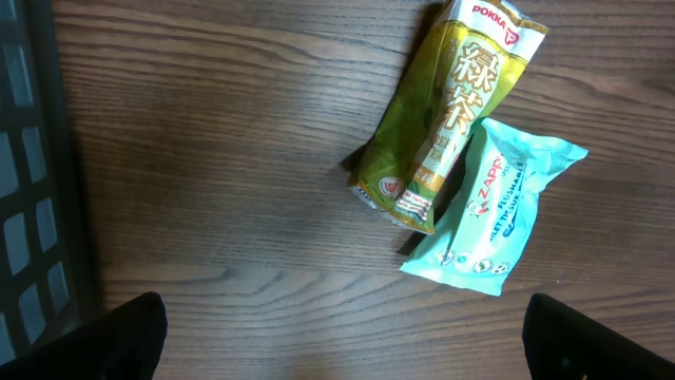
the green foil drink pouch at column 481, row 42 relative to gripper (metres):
right 0.073 / up 0.064 / forward 0.117
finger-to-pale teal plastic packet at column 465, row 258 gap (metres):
0.163
